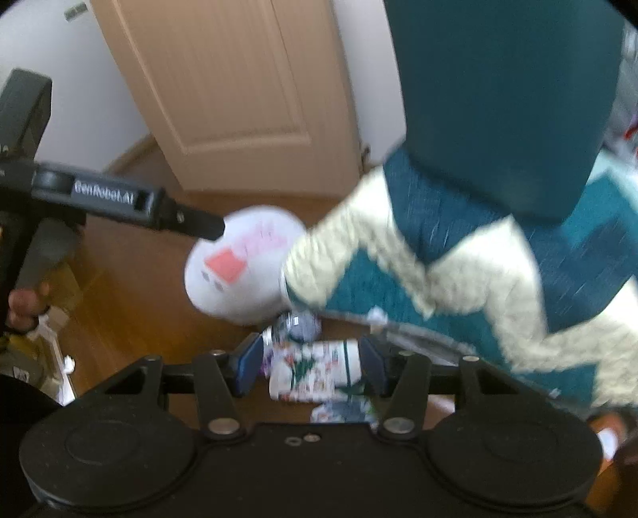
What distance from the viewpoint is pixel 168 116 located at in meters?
0.796

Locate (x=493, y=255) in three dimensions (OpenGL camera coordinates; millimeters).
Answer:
(146, 12, -214)

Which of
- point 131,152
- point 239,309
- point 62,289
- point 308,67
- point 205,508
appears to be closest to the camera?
point 205,508

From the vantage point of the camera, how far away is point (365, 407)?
0.469m

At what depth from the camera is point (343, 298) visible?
0.356m

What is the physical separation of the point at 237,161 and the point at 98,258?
2.450 feet

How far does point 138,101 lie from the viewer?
76.1 centimetres

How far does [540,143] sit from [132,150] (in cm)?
223.4

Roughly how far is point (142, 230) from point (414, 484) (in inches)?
48.13

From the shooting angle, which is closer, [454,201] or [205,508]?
[205,508]

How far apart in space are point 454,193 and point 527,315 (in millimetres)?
133

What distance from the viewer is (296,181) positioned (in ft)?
2.884

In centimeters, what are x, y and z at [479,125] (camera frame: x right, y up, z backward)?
(12.7, 11.3, -18.7)

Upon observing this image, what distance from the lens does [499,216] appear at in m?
0.230

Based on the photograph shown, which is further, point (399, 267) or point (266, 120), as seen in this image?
point (266, 120)

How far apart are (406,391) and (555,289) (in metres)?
0.206

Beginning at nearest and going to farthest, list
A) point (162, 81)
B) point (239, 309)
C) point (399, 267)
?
point (399, 267), point (239, 309), point (162, 81)

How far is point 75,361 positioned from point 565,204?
1.192 meters

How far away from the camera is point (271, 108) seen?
695 millimetres

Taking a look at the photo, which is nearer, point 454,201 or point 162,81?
point 454,201

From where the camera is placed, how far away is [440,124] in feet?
0.707

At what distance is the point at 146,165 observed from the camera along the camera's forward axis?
1460 mm

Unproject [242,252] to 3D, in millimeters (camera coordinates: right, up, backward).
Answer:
(-145, 35, -584)
